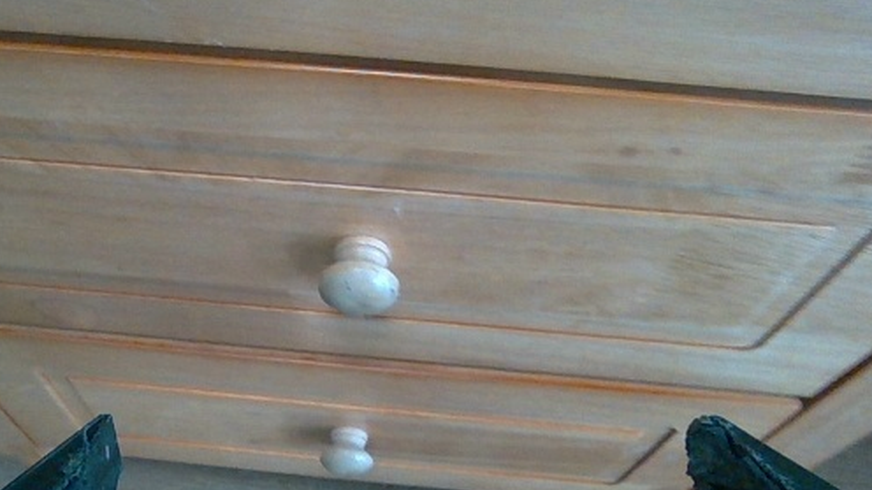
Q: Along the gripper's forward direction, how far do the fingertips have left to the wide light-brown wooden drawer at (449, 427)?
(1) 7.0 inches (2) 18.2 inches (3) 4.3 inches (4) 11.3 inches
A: 1
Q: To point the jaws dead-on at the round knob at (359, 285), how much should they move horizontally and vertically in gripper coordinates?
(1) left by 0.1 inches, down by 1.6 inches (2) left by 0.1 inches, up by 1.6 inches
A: 1
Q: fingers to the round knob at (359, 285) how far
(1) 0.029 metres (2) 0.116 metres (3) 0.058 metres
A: 2
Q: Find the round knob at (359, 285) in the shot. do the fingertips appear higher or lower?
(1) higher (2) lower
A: 2
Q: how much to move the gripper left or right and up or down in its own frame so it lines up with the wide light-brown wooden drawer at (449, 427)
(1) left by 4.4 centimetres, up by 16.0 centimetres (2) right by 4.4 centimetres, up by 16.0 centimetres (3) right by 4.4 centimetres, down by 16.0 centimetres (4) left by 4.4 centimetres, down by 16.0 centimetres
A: 3
